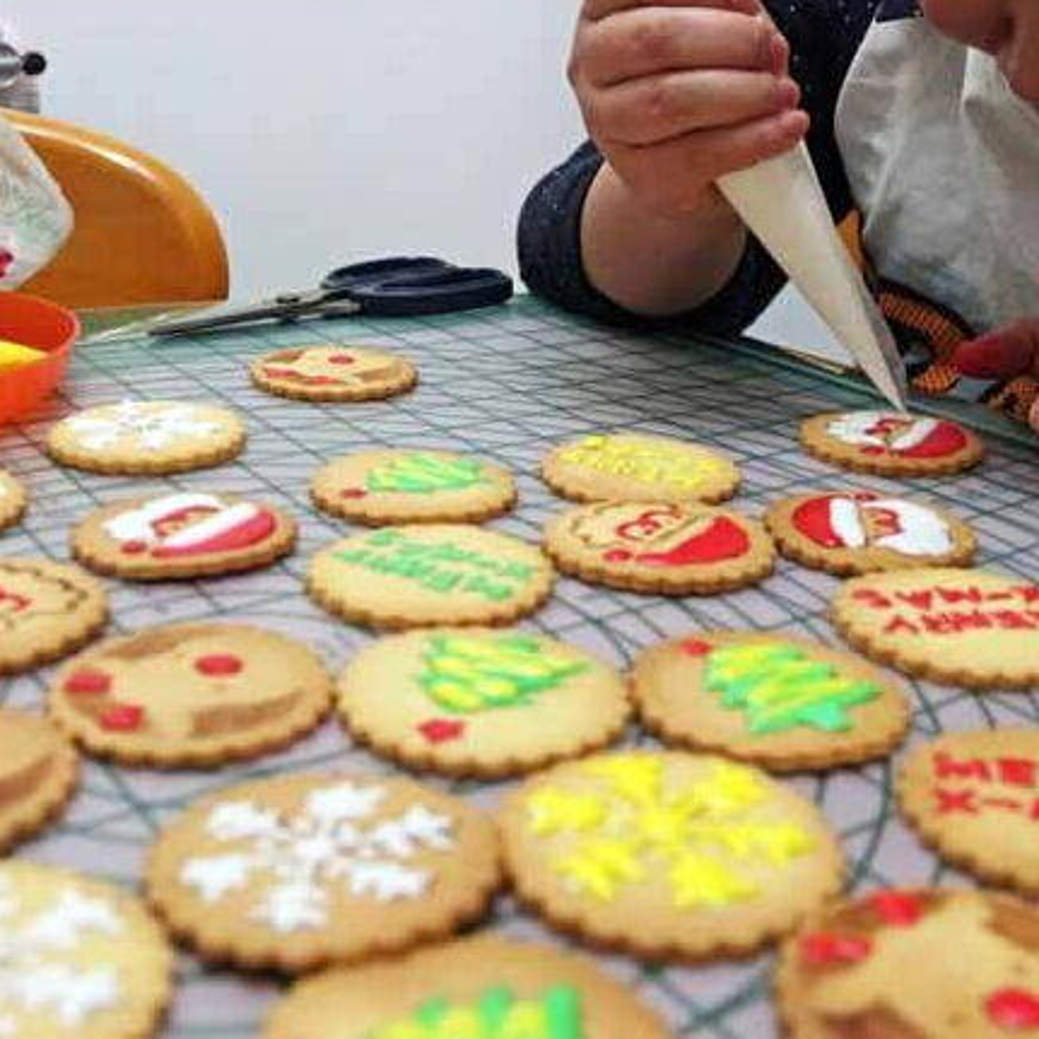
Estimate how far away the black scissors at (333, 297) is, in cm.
92.5
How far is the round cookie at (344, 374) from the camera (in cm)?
77.8
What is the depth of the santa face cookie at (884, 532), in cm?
59.9
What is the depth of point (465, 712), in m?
0.452
